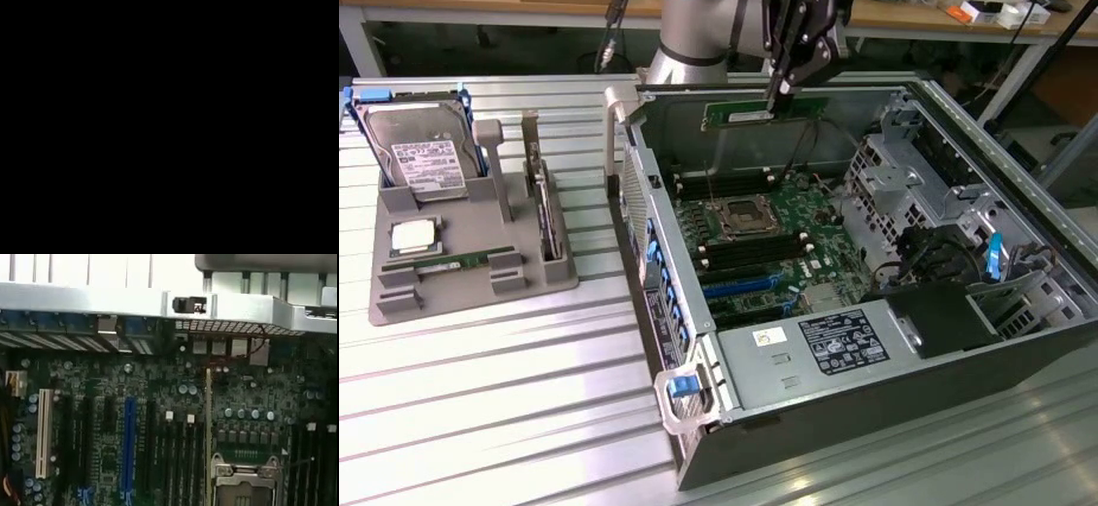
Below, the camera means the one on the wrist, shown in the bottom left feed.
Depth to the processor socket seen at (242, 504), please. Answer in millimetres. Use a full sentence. From where the picture was taken, the processor socket seen at (242, 504) is about 366 millimetres away.
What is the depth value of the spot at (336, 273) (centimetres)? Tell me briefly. The spot at (336, 273) is at a depth of 40.0 centimetres.
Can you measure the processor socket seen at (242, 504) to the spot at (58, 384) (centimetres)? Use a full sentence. The distance from the processor socket seen at (242, 504) to the spot at (58, 384) is 21.7 centimetres.
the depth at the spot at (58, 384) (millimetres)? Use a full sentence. The z-distance from the camera to the spot at (58, 384) is 382 millimetres.
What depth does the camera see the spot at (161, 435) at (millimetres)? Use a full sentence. The camera sees the spot at (161, 435) at a depth of 374 millimetres.
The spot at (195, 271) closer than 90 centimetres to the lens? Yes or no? yes
